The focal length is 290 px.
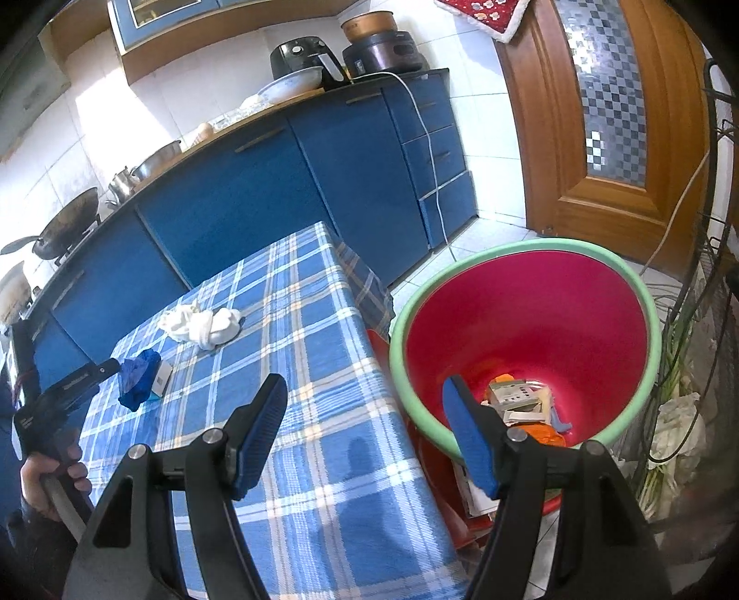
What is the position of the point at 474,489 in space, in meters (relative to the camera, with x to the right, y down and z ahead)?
(0.155, 0.264, 0.324)

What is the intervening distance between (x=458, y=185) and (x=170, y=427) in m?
1.333

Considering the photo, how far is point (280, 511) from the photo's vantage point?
139 millimetres

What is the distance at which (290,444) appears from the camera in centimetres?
17.7

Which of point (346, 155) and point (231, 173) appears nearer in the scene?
point (231, 173)

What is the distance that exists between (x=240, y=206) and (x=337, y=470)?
0.706 metres

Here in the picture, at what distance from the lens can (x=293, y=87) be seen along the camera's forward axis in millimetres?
623

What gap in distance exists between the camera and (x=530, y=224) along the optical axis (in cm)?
108.8

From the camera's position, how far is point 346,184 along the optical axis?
0.847 m

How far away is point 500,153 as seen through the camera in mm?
1020

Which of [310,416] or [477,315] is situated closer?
[310,416]

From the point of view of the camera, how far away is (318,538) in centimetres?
12.1

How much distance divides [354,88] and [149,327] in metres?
0.886

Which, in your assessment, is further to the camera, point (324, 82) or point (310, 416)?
point (324, 82)

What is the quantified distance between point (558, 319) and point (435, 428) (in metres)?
0.243

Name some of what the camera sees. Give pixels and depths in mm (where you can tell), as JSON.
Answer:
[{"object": "wooden door", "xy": [601, 116]}, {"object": "wire rack", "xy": [711, 323]}, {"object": "blue scrap", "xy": [139, 376], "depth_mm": 243}]

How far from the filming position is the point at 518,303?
324 millimetres

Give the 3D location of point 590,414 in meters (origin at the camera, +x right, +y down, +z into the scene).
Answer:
(0.308, 0.150, 0.277)
